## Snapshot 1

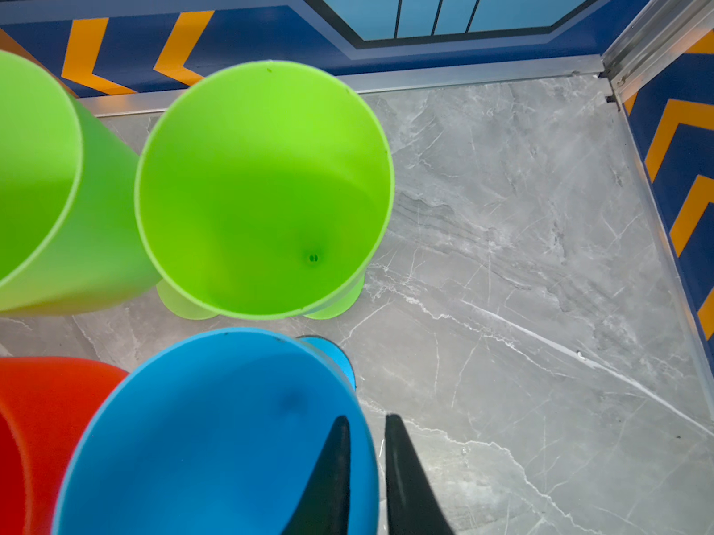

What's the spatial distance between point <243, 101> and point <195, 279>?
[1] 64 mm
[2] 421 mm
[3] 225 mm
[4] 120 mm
1
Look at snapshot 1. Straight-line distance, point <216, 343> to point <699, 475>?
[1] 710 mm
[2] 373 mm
2
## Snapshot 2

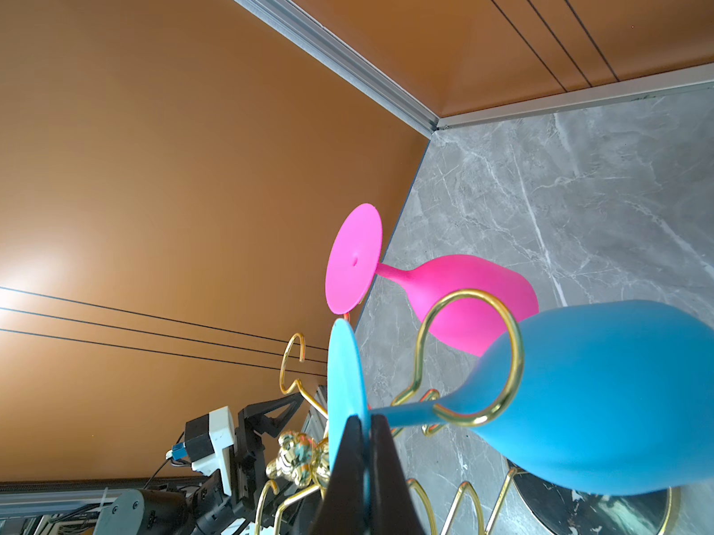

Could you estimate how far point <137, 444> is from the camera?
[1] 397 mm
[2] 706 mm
2
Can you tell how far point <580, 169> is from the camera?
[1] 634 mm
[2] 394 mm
2
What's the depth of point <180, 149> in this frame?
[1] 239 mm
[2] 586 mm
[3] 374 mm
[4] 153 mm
2
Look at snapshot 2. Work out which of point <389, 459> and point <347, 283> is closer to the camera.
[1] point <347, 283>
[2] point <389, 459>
2
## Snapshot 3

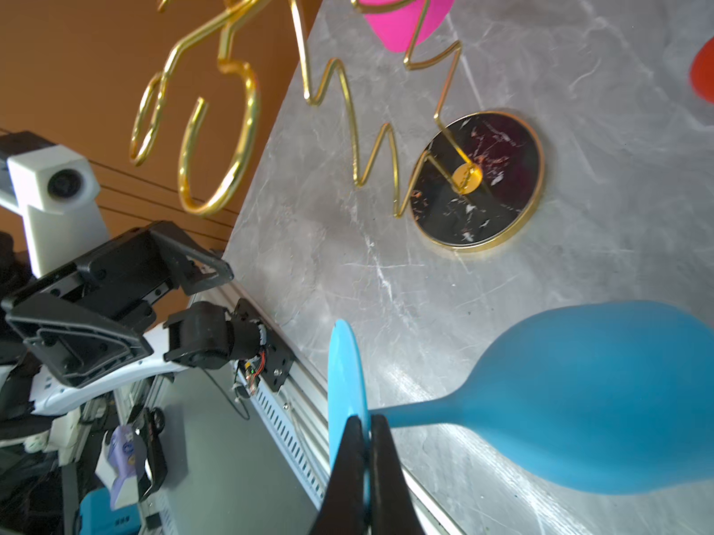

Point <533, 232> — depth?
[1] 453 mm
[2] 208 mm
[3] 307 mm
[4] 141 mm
3
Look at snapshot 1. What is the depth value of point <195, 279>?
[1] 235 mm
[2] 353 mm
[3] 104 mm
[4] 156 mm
3
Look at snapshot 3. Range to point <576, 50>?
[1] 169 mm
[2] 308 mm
2
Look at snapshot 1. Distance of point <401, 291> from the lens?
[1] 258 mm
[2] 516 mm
1
